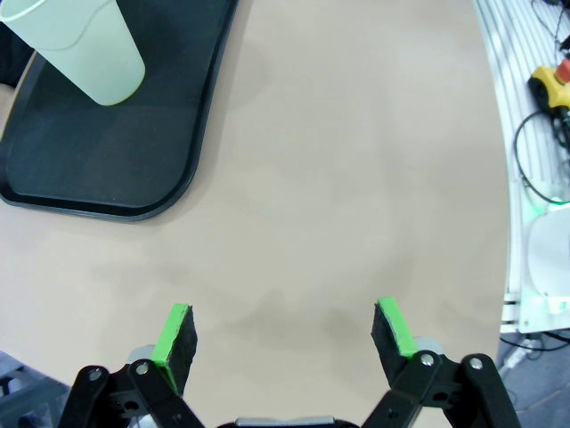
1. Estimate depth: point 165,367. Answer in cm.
9.4 cm
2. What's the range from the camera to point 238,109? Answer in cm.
28.5 cm
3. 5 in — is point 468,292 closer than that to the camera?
no
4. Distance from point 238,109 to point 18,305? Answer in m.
0.310 m
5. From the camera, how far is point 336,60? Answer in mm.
296 mm
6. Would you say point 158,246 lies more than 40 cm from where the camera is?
no
